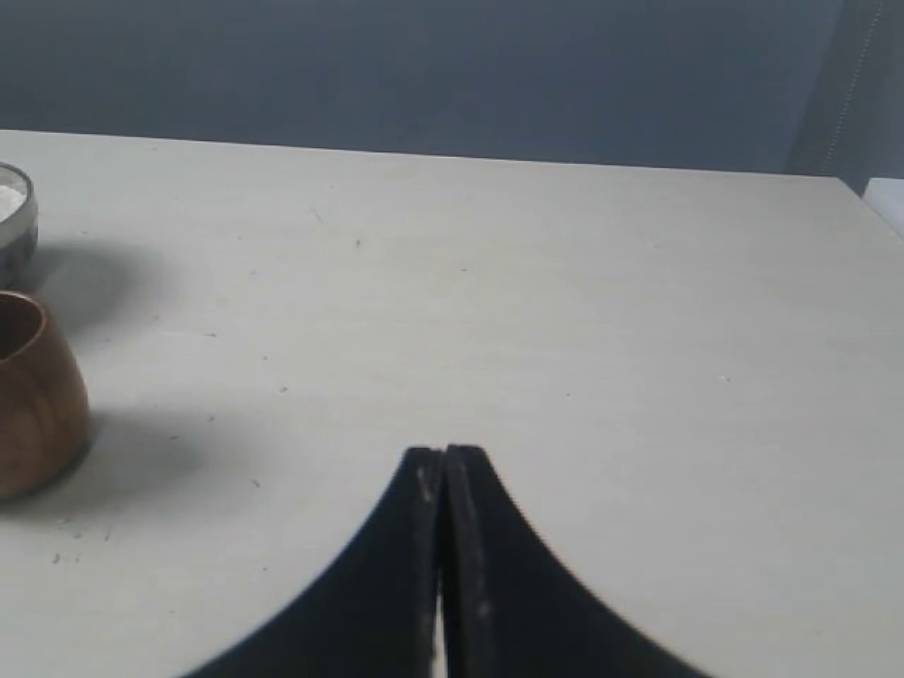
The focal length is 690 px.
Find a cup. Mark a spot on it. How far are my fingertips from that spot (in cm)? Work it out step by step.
Where the fingertips would meet: pixel (447, 495), depth ≈ 12.0 cm
Cup: pixel (45, 417), depth ≈ 30.5 cm
Forward = object depth − fingertip depth = 30.5 − 12.0 = 18.5 cm
Right of the fingertips ≈ -17.5 cm
Down from the fingertips ≈ 1.5 cm
Total distance = √(forward² + right² + down²) = √(18.5² + (-17.5)² + 1.5²) = 25.5 cm
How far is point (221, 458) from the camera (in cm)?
34.9
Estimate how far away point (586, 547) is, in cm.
31.6
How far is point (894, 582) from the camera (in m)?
0.311
